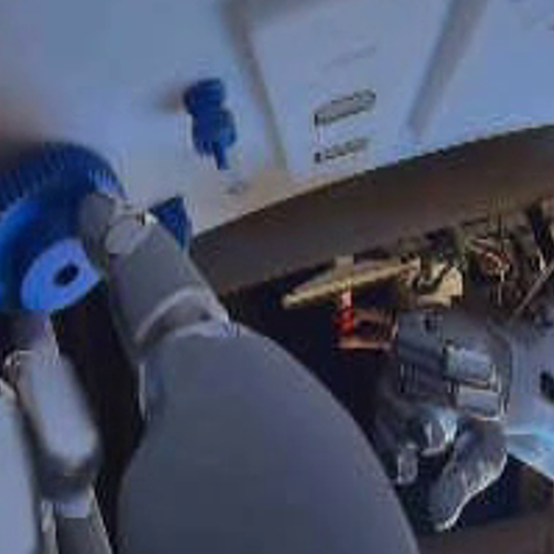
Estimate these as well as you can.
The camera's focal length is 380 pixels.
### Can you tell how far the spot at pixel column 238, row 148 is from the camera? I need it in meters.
Estimated at 0.166 meters.

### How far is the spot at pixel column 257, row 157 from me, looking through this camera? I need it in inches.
It's about 7.1 inches away.

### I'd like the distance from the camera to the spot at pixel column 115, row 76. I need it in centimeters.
9.3 centimeters or so.

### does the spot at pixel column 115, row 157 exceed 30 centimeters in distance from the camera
no

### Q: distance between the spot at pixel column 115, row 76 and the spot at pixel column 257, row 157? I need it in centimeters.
The distance is about 9.2 centimeters.

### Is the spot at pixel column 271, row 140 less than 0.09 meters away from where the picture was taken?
no

